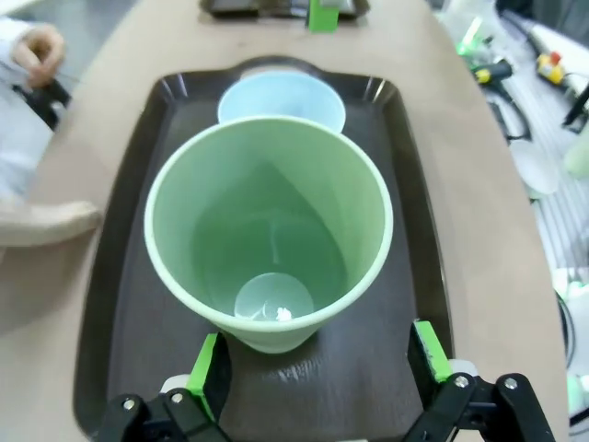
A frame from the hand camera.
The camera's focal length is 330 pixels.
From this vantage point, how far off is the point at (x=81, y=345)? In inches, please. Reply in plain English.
The depth of the point at (x=81, y=345) is 8.2 in.

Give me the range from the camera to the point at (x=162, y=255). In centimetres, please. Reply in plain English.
In this image, the depth of the point at (x=162, y=255) is roughly 10.7 cm.

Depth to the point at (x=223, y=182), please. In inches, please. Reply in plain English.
Measured from the camera, the point at (x=223, y=182) is 5.7 in away.

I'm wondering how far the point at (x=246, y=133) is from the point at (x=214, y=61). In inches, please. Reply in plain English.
The point at (x=246, y=133) lies at a distance from the point at (x=214, y=61) of about 13.6 in.

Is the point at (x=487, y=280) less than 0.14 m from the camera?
No

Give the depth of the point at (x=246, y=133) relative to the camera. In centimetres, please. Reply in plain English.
Seen from the camera, the point at (x=246, y=133) lies at a depth of 13.0 cm.

